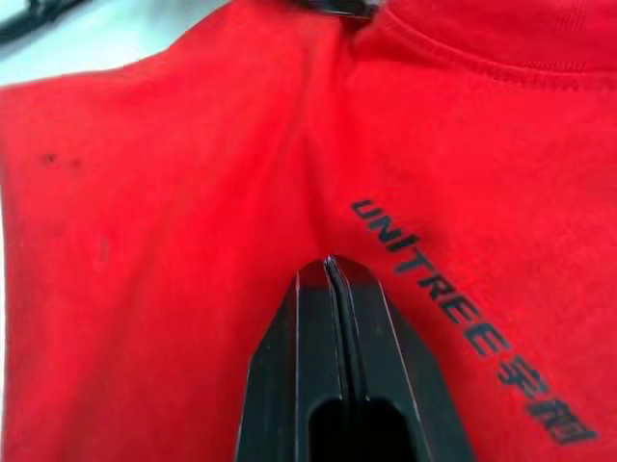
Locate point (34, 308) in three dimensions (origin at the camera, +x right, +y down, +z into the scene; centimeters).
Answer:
(-7.6, 2.3, 10.4)

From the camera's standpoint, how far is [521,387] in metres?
0.072

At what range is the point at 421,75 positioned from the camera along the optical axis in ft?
0.374

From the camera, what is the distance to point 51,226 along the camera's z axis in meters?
0.119

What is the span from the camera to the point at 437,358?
0.078m

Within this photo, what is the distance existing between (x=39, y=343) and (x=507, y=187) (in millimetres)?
127

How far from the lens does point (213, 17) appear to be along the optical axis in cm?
17.2

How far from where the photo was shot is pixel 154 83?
15.0 cm

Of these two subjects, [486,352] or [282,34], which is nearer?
[486,352]

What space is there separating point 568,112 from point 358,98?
0.190ft

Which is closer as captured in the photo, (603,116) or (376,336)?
(376,336)

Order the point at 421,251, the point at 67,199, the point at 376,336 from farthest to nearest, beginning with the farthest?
the point at 67,199, the point at 421,251, the point at 376,336

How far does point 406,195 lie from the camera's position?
0.321 feet

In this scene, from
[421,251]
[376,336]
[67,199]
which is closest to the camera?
[376,336]

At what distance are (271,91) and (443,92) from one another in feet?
0.190

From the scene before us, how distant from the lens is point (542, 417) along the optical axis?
0.069 meters

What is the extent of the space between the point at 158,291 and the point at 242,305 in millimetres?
23

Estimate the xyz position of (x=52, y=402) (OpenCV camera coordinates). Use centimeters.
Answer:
(-6.1, 4.3, 9.0)

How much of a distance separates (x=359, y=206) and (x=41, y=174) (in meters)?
0.112

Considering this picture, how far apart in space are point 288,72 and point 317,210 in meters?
0.060

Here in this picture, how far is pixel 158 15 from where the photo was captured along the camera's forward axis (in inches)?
8.55

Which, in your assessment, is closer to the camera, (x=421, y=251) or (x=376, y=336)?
(x=376, y=336)

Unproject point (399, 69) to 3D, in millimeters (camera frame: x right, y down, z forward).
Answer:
(30, -50, 118)
